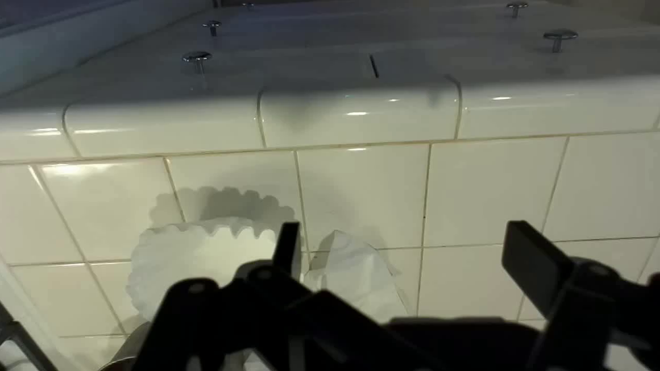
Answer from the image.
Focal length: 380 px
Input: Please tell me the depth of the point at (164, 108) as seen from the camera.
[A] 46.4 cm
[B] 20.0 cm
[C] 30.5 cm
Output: [C] 30.5 cm
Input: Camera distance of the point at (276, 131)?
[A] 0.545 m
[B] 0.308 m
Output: [B] 0.308 m
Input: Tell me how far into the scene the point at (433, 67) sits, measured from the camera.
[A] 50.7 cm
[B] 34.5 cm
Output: [B] 34.5 cm
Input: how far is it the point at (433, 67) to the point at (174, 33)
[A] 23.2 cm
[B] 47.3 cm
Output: [B] 47.3 cm
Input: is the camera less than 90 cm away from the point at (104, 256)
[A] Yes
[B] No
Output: [A] Yes
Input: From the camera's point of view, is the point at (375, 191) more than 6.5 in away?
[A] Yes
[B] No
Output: [A] Yes
